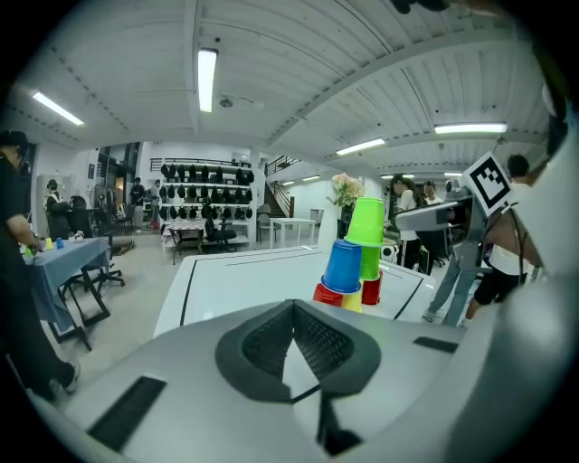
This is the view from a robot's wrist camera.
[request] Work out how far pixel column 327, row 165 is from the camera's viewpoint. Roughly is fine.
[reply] about 4.4 m
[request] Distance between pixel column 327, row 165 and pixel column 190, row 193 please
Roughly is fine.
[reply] about 4.3 m
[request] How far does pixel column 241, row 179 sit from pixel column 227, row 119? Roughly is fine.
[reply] about 1.4 m
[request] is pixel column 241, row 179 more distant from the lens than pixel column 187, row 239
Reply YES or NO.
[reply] YES
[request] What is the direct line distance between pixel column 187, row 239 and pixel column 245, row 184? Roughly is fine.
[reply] about 1.7 m
